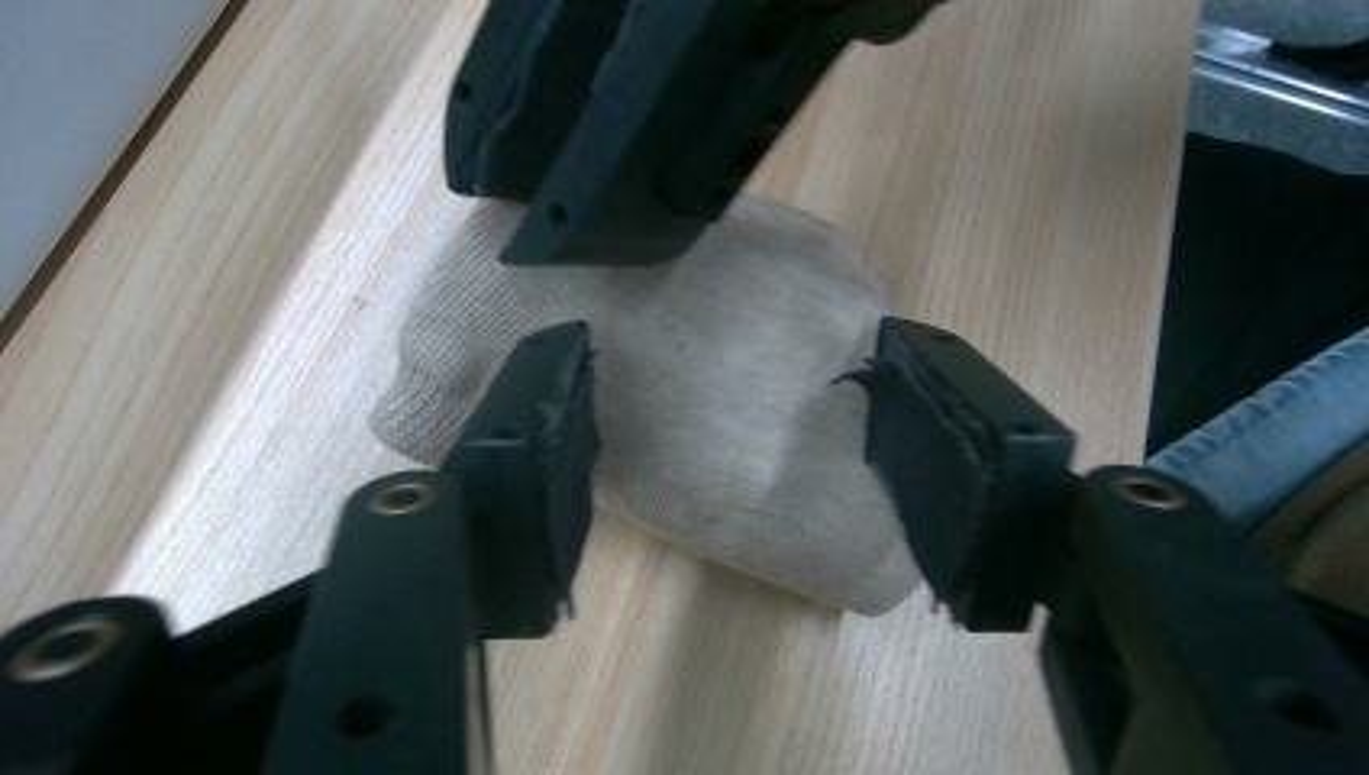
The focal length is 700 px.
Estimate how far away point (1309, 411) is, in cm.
20.6
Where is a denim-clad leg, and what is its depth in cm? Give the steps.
Position in the image: (1276, 437)
Endpoints: (1257, 394), (1310, 479)
Span in pixels = √((1310 - 1257)² + (479 - 394)²) = 100 px
Actual span ≈ 2.8 cm
Depth = focal length · actual span / span in pixels = 700 · 2.8 / 100 = 19.6 cm
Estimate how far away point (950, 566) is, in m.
0.078
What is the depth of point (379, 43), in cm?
16.4
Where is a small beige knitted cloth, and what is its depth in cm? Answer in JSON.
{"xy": [728, 437], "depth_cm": 10.8}
